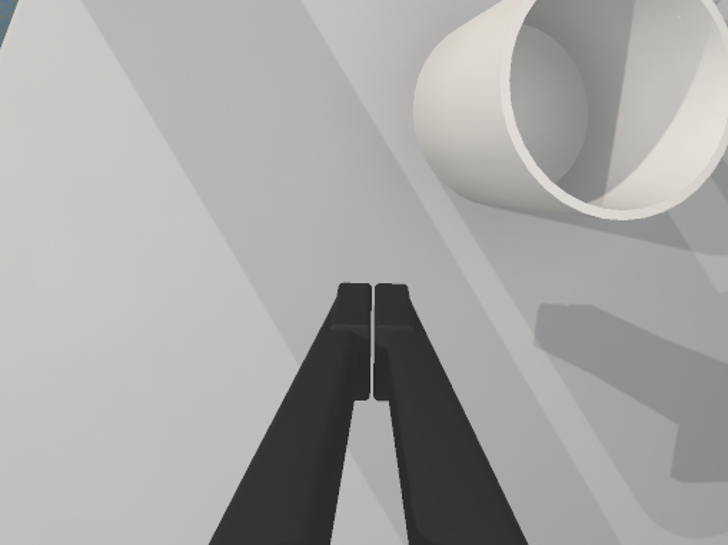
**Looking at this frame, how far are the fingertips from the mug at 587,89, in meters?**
About 0.158 m straight-line.

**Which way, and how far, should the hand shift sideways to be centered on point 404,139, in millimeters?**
My estimate is 12 mm to the right.

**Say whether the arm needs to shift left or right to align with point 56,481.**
Left!

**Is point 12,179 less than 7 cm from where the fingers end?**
no

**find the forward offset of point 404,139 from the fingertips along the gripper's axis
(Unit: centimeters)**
Close to 9.8 cm.

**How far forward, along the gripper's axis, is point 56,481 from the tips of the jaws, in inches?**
Something like 1.9 in.

